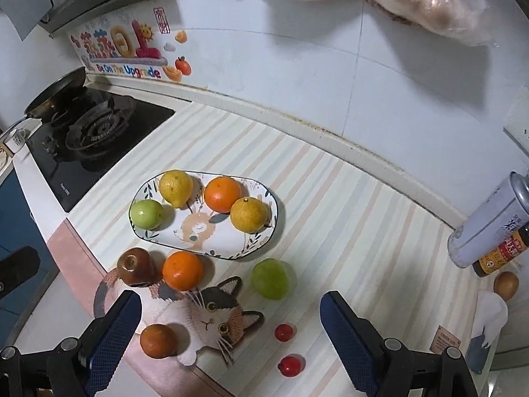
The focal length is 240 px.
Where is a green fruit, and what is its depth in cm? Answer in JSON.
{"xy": [270, 279], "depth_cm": 32.7}
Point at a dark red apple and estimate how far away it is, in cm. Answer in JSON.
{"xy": [134, 267], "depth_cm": 35.6}
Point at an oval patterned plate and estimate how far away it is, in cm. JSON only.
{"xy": [172, 240], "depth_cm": 41.3}
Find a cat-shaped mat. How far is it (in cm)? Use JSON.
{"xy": [216, 319], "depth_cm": 35.4}
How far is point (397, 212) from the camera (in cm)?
38.9
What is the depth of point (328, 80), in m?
0.35
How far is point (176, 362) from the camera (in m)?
0.33
